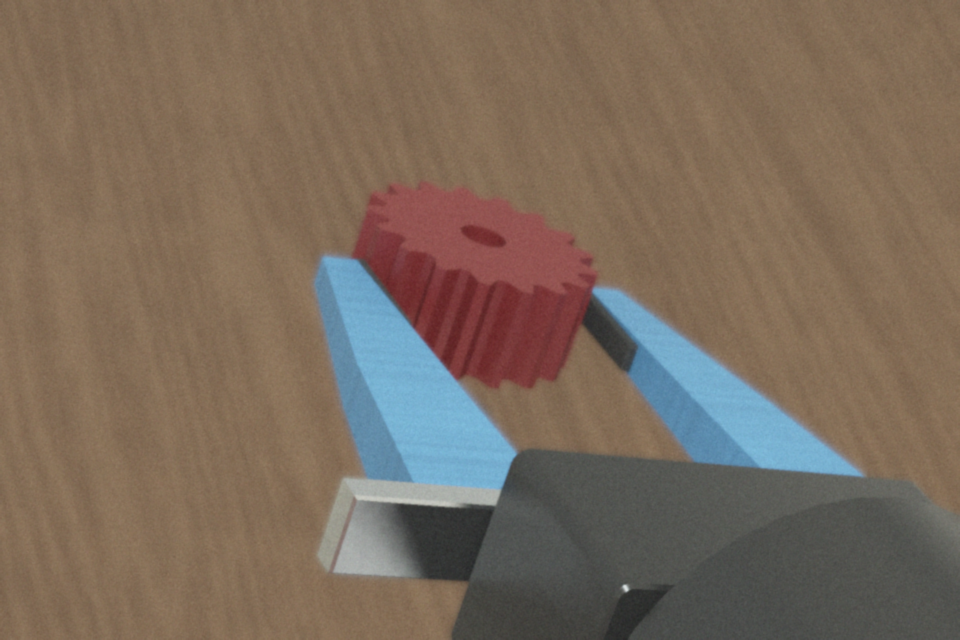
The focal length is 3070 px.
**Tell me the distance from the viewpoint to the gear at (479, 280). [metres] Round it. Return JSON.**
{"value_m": 0.5}

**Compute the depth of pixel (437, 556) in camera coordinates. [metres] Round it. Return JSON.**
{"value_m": 0.5}

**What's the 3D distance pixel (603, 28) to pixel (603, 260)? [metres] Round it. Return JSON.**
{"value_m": 0.3}

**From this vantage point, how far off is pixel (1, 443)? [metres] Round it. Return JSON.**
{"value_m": 2.1}

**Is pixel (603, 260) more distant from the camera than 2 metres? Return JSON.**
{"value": true}

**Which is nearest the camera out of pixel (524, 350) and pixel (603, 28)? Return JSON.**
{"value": "pixel (524, 350)"}

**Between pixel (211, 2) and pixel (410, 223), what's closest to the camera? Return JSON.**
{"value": "pixel (410, 223)"}

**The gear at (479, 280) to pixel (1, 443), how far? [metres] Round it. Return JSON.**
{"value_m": 1.6}

